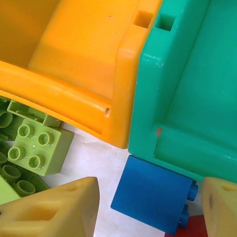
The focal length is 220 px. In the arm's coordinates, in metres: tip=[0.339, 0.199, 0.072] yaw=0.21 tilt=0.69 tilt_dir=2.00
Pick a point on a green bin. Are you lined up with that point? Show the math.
Green bin: pixel (154, 80)
Where the gripper would land if lowered vertically: (159, 180)
Gap right in the picture ≈ 0.003 m
Gap up in the picture ≈ 0.044 m
Picture right, in the arm's axes = (cos(yaw), sin(yaw)) = (cos(0.21), sin(0.21)) = (0.978, 0.208)
Picture up, in the arm's axes = (-sin(yaw), cos(yaw)) = (-0.208, 0.978)
Move = gap right × picture right + gap up × picture up = 0.003 × (0.978, 0.208) + 0.044 × (-0.208, 0.978) = (-0.006, 0.044) m
Target = tip + move = (0.339, 0.199) + (-0.006, 0.044) = (0.333, 0.243) m
Length of the move = √((-0.006)² + 0.044²) = 0.044 m
Lined up (within 0.02 m)? 0.044 ≥ 0.02, so no
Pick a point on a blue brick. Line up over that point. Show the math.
Blue brick: pixel (150, 196)
Where the gripper would land if lowered vertically: (159, 180)
Gap right in the picture ≈ -0.005 m
Gap up in the picture ≈ -0.009 m
Picture right, in the arm's axes = (cos(yaw), sin(yaw)) = (cos(0.21), sin(0.21)) = (0.978, 0.208)
Picture up, in the arm's axes = (-sin(yaw), cos(yaw)) = (-0.208, 0.978)
Move = gap right × picture right + gap up × picture up = -0.005 × (0.978, 0.208) + (-0.009) × (-0.208, 0.978) = (-0.003, -0.010) m
Target = tip + move = (0.339, 0.199) + (-0.003, -0.010) = (0.336, 0.189) m
Length of the move = √((-0.003)² + (-0.010)²) = 0.010 m
Lined up before the move (within 0.02 m)? 0.010 < 0.02, so yes
